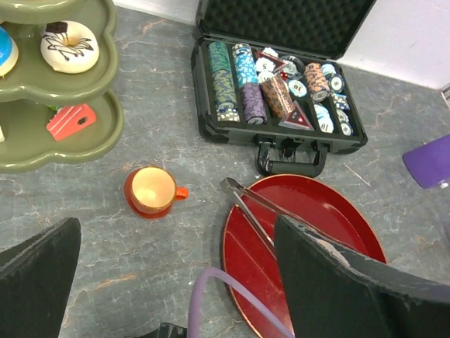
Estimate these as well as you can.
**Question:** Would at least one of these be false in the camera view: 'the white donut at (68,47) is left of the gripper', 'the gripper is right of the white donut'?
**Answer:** no

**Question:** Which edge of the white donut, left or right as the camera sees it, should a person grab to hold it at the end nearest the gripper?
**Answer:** right

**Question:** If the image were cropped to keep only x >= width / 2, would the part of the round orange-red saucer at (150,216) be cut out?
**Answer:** yes

